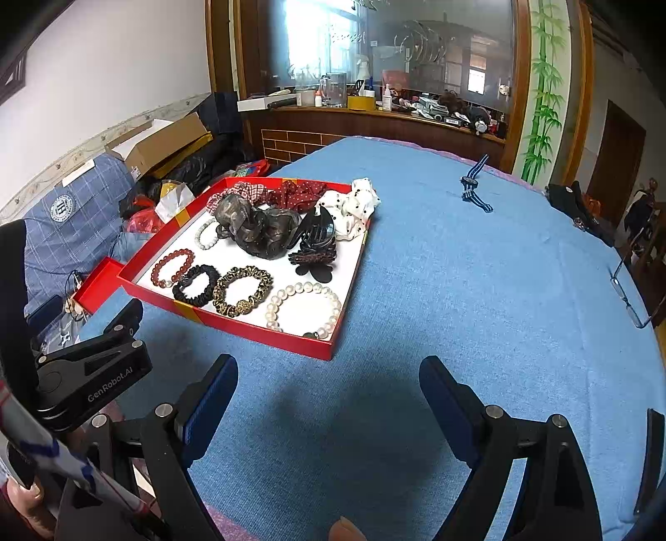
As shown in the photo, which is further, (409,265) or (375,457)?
(409,265)

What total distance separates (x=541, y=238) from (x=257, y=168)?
1.102 metres

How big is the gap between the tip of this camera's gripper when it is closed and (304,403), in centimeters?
7.4

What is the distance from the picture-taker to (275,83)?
3.421 ft

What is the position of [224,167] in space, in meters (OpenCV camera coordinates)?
(-0.478, -0.554, 1.018)

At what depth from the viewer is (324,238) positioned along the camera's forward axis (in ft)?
0.881

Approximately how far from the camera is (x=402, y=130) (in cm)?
75.4

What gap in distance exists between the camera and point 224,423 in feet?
0.542

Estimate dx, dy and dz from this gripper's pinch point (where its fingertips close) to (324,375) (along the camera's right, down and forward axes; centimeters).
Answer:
(-0.4, 3.4, 6.7)

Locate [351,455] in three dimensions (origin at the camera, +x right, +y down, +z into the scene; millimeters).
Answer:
(16, 117, 150)

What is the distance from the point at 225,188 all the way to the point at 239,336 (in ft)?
1.008

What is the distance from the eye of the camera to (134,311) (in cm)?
15.2

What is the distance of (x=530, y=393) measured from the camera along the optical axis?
0.538 ft

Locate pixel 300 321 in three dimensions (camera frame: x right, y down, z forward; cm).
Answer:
(-2.6, 3.1, 22.9)

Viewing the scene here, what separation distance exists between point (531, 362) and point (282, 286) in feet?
0.880

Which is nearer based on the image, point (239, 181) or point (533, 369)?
point (533, 369)

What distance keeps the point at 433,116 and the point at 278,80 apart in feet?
2.876

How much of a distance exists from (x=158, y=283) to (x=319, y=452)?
254 millimetres

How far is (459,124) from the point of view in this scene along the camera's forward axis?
0.648 m

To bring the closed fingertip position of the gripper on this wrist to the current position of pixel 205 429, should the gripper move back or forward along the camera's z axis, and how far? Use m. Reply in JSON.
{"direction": "back", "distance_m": 0.058}

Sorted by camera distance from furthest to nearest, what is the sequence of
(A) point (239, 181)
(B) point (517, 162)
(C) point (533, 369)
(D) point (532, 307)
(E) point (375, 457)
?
(B) point (517, 162), (A) point (239, 181), (D) point (532, 307), (C) point (533, 369), (E) point (375, 457)

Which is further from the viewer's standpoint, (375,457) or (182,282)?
(182,282)

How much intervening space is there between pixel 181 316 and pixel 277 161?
1.141 meters

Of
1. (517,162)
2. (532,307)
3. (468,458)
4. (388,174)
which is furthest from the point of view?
(517,162)

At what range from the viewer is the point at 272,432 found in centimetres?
16.2

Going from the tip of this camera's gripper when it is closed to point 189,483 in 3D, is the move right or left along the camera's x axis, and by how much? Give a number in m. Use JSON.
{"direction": "left", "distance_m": 0.036}

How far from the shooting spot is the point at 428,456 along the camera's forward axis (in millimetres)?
144
